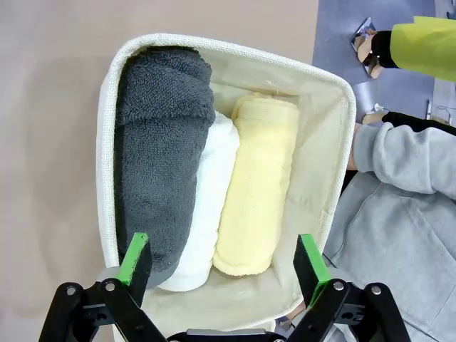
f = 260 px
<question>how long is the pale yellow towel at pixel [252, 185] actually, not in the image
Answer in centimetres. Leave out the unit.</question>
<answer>20.3</answer>
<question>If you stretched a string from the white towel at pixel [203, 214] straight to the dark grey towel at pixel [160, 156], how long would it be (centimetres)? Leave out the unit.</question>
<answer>10.5</answer>
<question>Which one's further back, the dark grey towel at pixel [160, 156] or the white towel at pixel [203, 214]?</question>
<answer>white towel</answer>
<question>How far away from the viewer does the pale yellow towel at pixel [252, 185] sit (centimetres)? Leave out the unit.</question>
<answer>27.2</answer>
